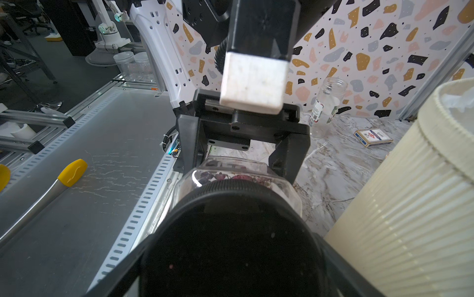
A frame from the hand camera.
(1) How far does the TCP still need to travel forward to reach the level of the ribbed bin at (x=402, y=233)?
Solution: Close to 44 millimetres.
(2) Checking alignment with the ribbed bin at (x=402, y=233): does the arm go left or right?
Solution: Right, I think.
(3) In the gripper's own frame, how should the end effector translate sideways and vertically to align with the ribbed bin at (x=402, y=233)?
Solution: The gripper should go 157 millimetres to the right and 49 millimetres down.
